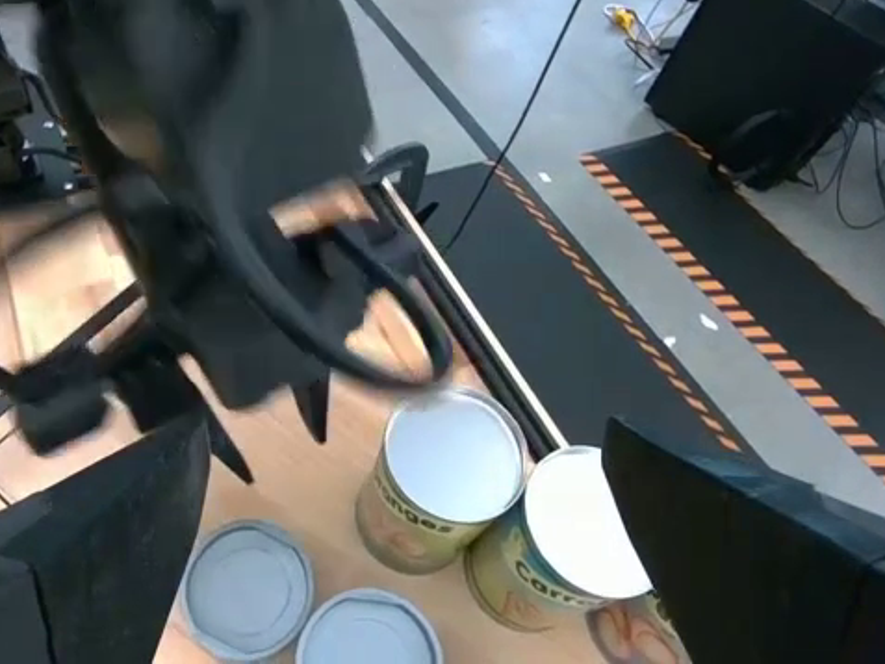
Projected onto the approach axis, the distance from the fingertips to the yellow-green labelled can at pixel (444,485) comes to 13.2 centimeters.
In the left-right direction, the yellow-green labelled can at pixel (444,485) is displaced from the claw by 2.7 centimeters right.
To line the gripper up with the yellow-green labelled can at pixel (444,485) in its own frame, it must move 10.2 centimeters down.
